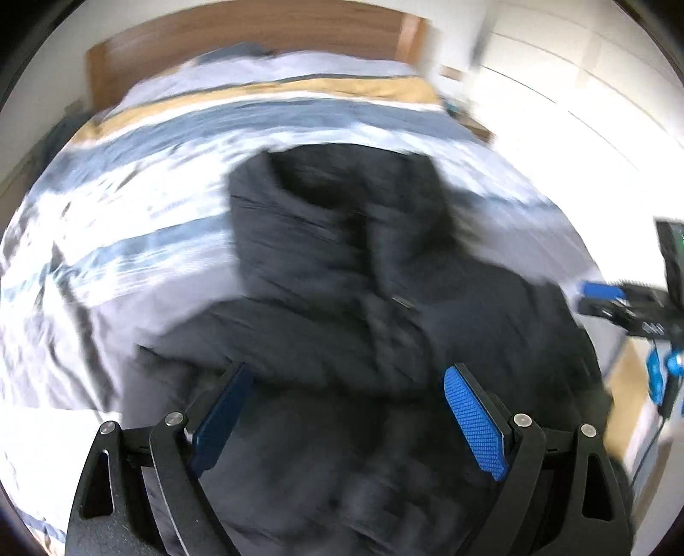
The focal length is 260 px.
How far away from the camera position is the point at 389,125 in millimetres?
658

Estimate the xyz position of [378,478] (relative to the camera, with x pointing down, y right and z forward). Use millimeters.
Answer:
(109, 18, 125)

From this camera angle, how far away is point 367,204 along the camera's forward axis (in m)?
0.280

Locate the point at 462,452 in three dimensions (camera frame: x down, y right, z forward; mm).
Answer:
(112, 80, 147)

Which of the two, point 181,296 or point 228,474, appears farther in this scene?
point 181,296

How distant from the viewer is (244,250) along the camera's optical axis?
259 millimetres

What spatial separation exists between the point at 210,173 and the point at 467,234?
0.475m

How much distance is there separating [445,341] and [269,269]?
18.6cm

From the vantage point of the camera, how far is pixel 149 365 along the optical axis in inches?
5.58

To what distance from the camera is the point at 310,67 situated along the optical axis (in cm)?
80.0

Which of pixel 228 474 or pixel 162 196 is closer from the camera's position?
pixel 228 474

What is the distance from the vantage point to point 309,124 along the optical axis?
1.910 feet

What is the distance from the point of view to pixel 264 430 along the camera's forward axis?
0.132 m

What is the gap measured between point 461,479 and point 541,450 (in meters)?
0.121

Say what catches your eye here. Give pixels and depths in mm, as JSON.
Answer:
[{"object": "large black padded jacket", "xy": [342, 265], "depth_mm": 258}]

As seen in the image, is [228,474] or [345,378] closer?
[228,474]

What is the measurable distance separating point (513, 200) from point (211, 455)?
0.699 m

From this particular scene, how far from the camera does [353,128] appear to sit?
596mm
